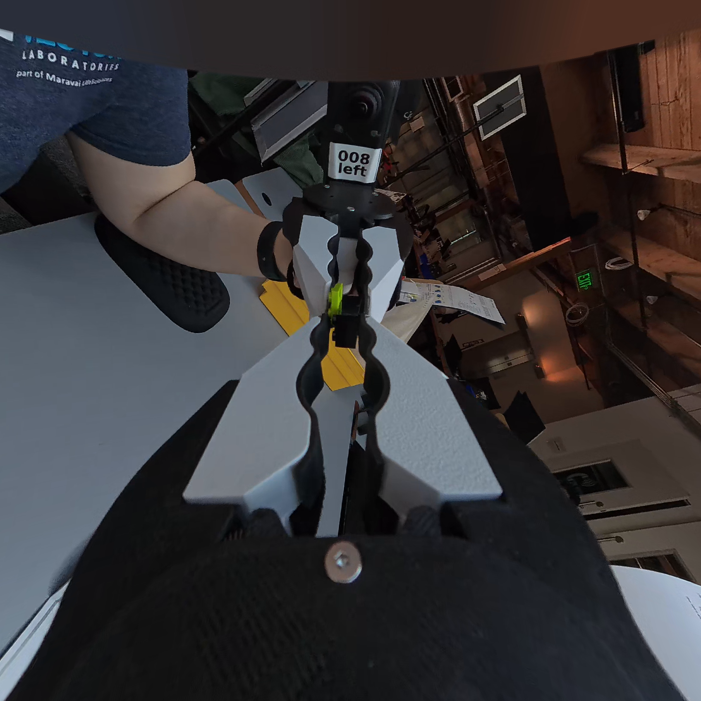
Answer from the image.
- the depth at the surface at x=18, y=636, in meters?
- Approx. 0.210 m.
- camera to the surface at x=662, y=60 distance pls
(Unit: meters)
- Approx. 2.809 m.
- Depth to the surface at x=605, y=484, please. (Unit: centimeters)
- Approx. 402.9 cm.
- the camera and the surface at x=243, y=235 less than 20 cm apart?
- No.
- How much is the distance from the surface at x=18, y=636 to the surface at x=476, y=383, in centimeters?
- Approx. 375.0 cm.
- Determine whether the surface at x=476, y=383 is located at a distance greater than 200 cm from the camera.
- Yes.
